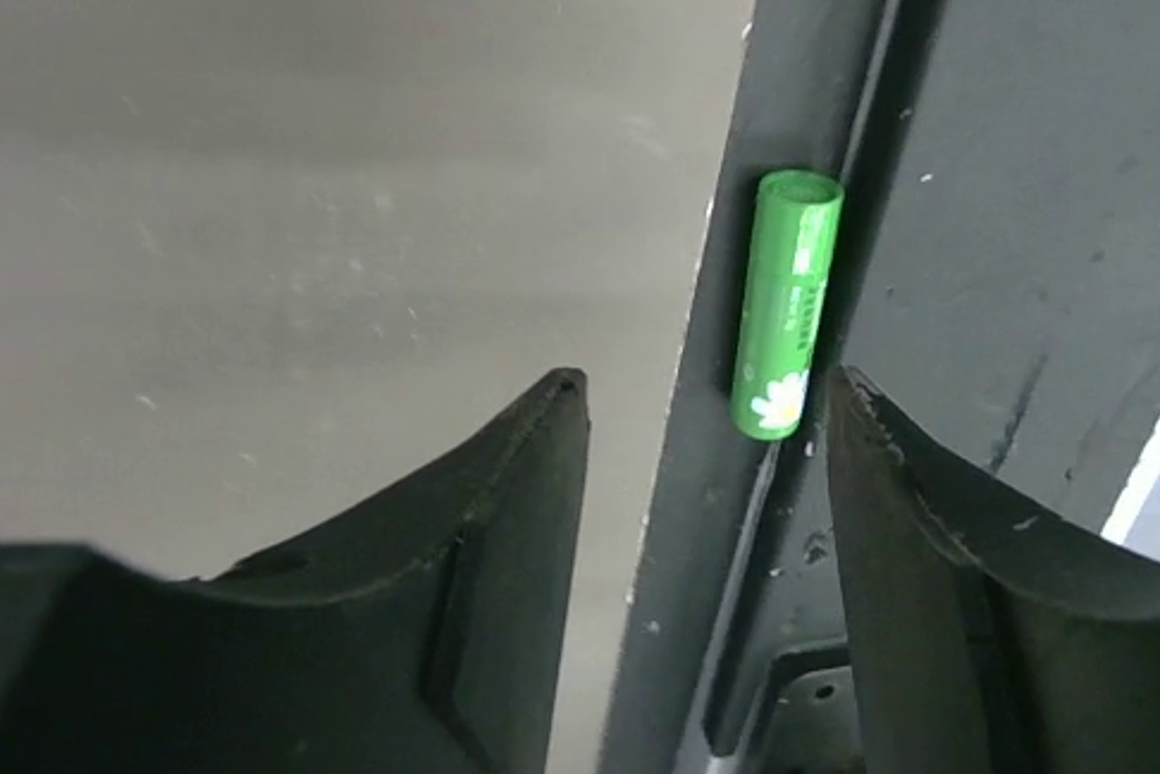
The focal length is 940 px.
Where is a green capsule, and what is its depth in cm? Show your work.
Position in the image: (798, 206)
Endpoints: (746, 300), (819, 310)
Apparent size = sqrt((819 - 746)**2 + (310 - 300)**2) = 74 px
True size ~ 1.7 cm
Distance from the camera = focal length * true size / apparent size = 940 * 1.7 / 74 = 21.6 cm
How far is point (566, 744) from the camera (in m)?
0.275
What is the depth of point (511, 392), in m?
0.205
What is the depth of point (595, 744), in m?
0.279
